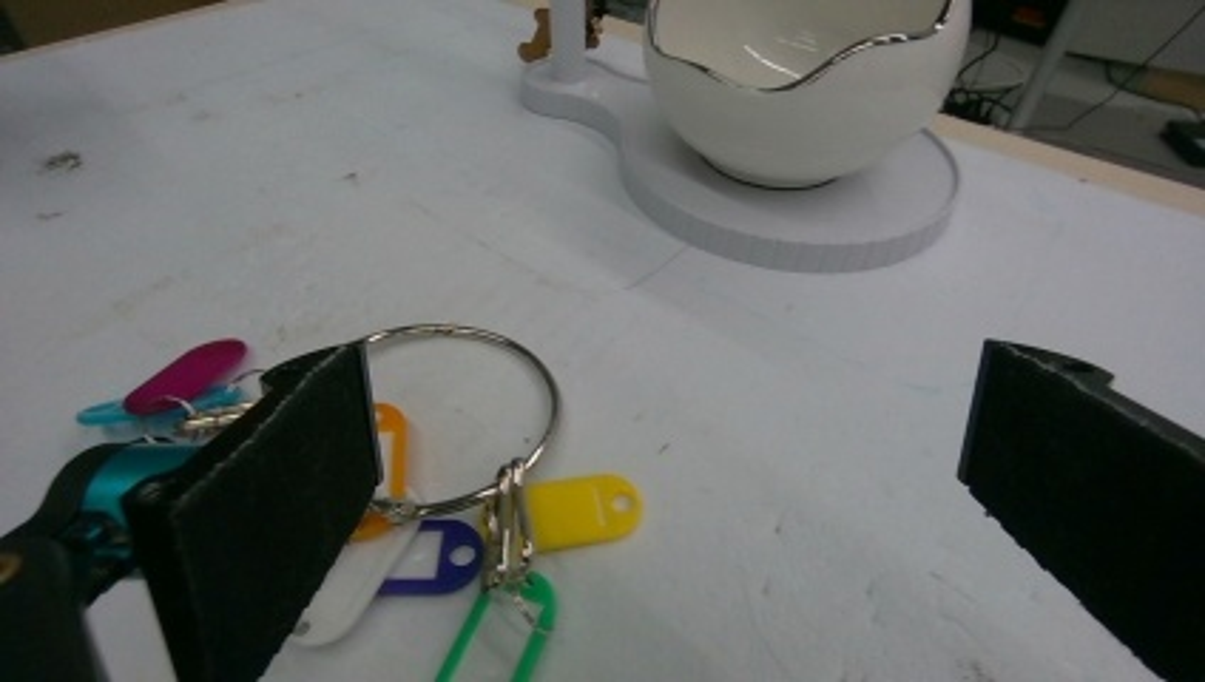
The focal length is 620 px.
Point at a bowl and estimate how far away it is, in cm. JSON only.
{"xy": [797, 83], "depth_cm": 22.5}
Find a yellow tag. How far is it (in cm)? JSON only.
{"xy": [584, 510], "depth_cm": 18.1}
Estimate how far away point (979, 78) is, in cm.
189.4
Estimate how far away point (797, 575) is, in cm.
17.1
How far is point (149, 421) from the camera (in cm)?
19.4
